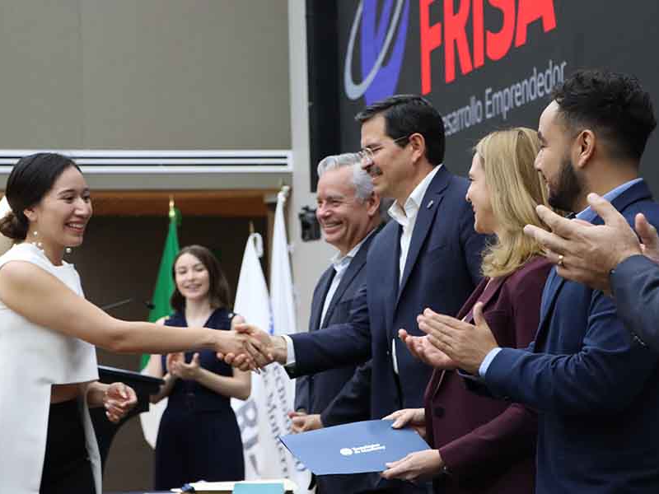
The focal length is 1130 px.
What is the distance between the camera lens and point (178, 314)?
6306 mm

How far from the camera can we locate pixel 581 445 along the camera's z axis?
214 cm

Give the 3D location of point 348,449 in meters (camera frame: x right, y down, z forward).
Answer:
(0.05, 0.48, 2.68)

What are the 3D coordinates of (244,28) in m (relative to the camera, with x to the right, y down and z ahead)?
(-0.68, -1.75, 9.07)

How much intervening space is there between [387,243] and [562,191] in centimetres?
120

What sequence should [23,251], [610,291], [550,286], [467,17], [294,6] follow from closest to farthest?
[610,291], [550,286], [23,251], [467,17], [294,6]

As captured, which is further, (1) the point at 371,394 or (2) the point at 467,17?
(2) the point at 467,17

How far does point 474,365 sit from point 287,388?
4777 mm

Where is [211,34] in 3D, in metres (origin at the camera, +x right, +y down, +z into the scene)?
(-0.94, -1.69, 9.00)

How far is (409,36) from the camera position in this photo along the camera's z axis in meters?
5.91

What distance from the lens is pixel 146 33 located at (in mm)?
8873

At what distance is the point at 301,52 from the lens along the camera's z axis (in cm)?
878

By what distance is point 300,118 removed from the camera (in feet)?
28.6

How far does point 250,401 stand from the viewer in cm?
718

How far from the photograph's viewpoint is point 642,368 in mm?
2036

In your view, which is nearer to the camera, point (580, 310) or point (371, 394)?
point (580, 310)

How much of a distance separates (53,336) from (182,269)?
2.99 metres

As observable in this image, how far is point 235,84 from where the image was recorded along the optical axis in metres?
9.02

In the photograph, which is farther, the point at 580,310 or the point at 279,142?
the point at 279,142

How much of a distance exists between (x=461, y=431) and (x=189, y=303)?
362 centimetres

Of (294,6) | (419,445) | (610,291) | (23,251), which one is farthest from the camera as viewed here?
(294,6)

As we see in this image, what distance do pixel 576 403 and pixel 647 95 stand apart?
0.64 metres

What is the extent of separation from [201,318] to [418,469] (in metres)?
3.59
